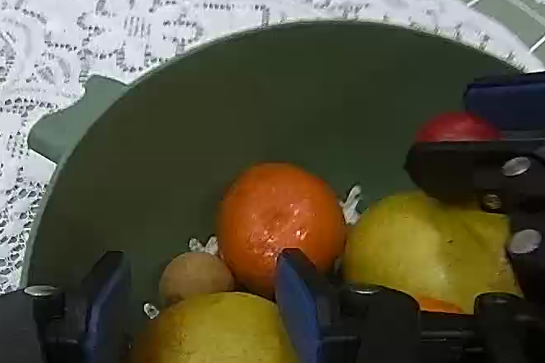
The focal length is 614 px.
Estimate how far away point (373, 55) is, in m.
0.21
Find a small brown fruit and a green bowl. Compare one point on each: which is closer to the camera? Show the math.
Small brown fruit: pixel (193, 278), depth ≈ 20.1 cm
Green bowl: pixel (116, 162), depth ≈ 18.0 cm
Depths: 18.0 < 20.1
Answer: green bowl
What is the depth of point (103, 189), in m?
0.18
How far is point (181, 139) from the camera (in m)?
0.20
